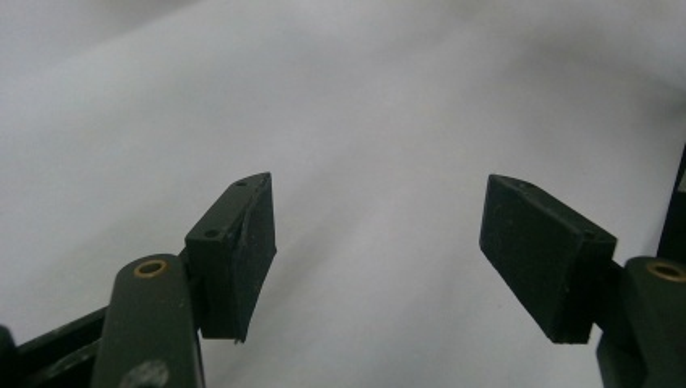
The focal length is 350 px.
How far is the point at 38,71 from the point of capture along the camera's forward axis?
0.500 feet

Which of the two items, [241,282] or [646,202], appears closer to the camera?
[241,282]

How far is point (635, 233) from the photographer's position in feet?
0.679

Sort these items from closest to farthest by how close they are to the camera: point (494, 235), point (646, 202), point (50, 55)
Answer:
point (494, 235), point (50, 55), point (646, 202)

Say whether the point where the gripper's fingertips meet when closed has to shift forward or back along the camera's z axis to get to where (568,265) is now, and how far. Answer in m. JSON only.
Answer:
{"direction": "back", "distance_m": 0.039}

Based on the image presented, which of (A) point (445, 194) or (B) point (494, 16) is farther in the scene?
(B) point (494, 16)

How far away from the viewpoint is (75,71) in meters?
0.157

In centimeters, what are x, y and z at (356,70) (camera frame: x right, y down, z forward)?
(0.8, -7.1, 20.1)

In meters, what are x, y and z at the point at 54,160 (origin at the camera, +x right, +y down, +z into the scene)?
(-0.116, -0.013, 0.140)

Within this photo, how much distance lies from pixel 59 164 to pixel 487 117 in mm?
218

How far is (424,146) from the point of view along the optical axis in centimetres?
19.2

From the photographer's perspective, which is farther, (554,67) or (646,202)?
(554,67)

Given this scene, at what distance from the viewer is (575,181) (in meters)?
0.212

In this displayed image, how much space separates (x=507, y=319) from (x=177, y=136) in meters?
0.173

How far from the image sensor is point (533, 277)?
0.273ft

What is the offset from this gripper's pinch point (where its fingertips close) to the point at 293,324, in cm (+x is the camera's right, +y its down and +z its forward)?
(-2.9, 4.9, 2.7)

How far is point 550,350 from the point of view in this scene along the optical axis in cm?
16.3

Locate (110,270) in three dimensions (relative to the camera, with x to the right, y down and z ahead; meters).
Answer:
(-0.086, 0.028, 0.130)

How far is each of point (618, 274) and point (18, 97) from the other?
8.38 inches

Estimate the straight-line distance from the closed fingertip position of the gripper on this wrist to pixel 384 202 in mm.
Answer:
61

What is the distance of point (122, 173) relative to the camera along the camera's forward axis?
0.474ft

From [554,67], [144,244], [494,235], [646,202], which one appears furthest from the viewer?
[554,67]

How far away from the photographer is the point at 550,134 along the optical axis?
223mm

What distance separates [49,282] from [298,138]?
0.113m

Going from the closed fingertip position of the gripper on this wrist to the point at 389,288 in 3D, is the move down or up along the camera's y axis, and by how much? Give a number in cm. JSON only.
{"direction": "down", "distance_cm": 4.0}

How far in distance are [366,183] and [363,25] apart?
11.0 cm

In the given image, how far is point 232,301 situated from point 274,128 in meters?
0.113
